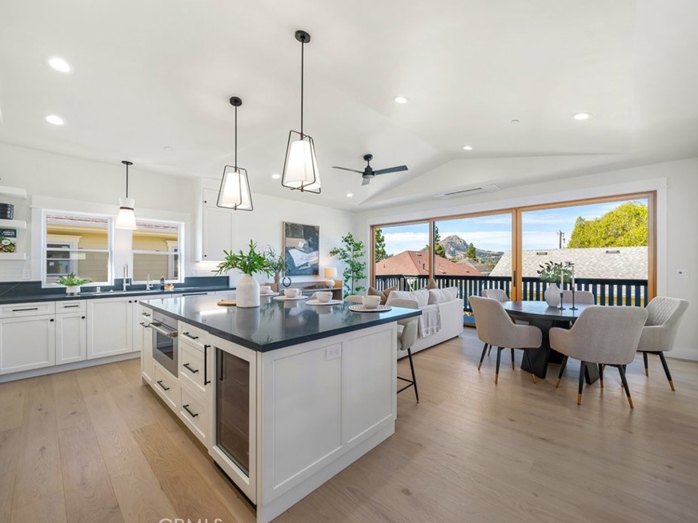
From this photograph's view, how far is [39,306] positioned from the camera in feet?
12.3

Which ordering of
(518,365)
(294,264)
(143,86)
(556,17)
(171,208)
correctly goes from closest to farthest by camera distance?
1. (556,17)
2. (143,86)
3. (518,365)
4. (171,208)
5. (294,264)

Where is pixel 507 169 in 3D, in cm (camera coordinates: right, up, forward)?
(256, 147, 485)

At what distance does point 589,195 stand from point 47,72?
6.48 meters

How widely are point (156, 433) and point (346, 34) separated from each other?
330 centimetres

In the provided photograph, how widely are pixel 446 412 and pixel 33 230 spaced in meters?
5.25

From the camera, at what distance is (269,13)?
2.24m

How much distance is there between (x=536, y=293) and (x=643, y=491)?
4282mm

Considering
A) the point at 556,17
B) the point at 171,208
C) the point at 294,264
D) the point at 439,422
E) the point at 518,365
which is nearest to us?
the point at 556,17

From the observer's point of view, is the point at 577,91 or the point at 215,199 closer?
the point at 577,91

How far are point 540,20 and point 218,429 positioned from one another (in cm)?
330

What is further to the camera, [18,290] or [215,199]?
[215,199]

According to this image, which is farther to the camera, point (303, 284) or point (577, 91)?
point (303, 284)

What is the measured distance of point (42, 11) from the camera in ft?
7.48

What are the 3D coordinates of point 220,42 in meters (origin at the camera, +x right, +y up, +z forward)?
(-1.00, 1.72, 2.54)

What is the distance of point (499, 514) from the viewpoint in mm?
1530

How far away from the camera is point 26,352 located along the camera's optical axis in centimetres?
366

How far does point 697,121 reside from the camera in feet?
9.42

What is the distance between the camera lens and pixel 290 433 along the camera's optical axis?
161 centimetres

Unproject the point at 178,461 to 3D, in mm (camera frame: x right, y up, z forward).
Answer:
(-1083, -1286, 2069)

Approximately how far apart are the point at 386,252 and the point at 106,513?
6670 millimetres

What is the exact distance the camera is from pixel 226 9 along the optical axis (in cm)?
223

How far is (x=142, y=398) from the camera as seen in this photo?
3.05 meters
